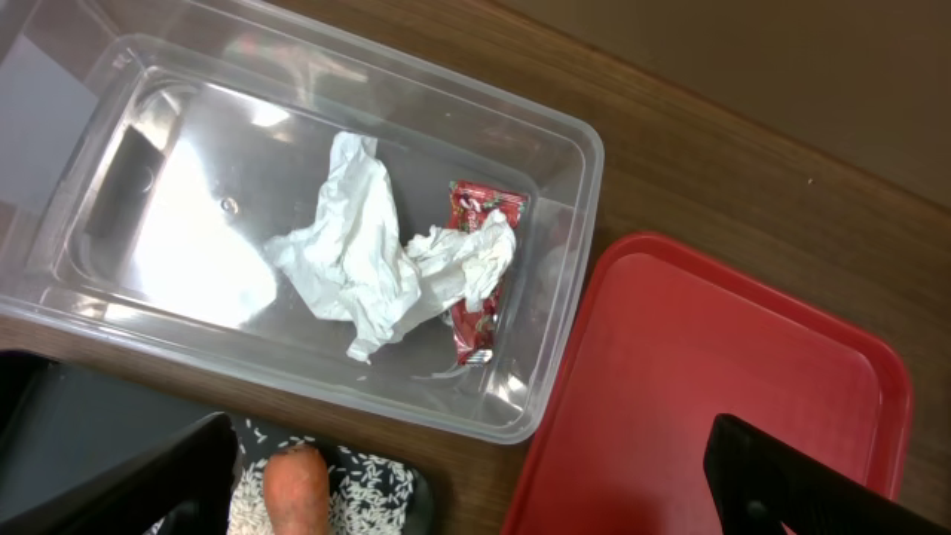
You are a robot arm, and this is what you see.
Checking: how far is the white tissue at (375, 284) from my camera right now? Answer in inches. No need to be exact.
12 inches.
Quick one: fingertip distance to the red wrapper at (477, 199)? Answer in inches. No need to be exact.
10 inches.
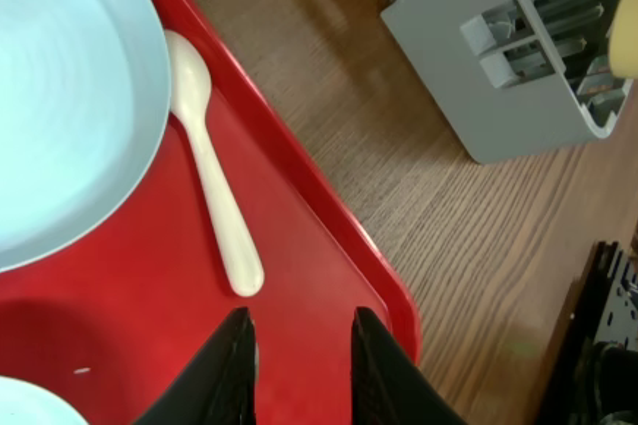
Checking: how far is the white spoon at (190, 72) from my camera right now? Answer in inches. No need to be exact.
10 inches.
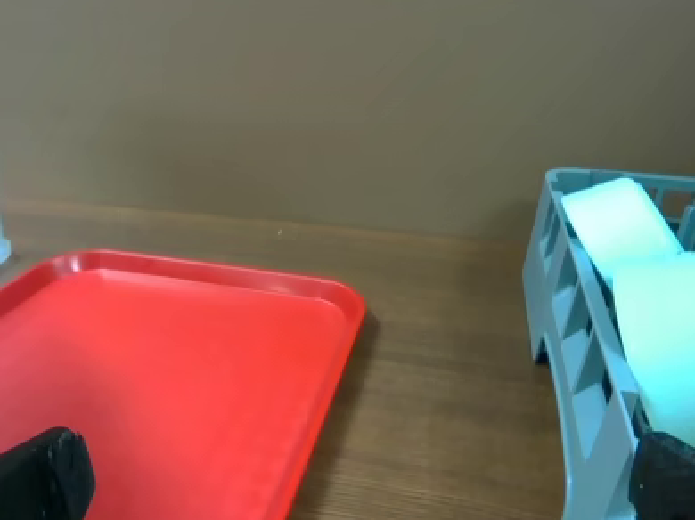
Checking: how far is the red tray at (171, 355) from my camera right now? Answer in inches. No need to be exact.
17 inches.
